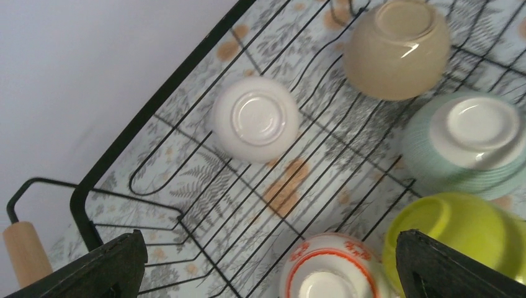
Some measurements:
Does sliding the white bowl @ (254, 110) across to the wooden handle bring it closer to the camera or take it farther from the camera?
a. farther
b. closer
b.
Fingers open to 5.2 cm. Is the white bowl @ (254, 110) narrow enough for them?
a. Yes
b. No
b.
select one, left or right: which side of the wooden handle is the white bowl @ (254, 110) on in the picture?
a. left
b. right
b.
the move from the white bowl @ (254, 110) to the tan bowl @ (397, 46) in camera left/right, up/down, forward/back?
a. left 14.1 cm, up 5.8 cm and back 3.3 cm
b. right 14.1 cm, up 5.8 cm and back 3.3 cm
c. left 14.1 cm, down 5.8 cm and back 3.3 cm
d. right 14.1 cm, down 5.8 cm and back 3.3 cm
b.
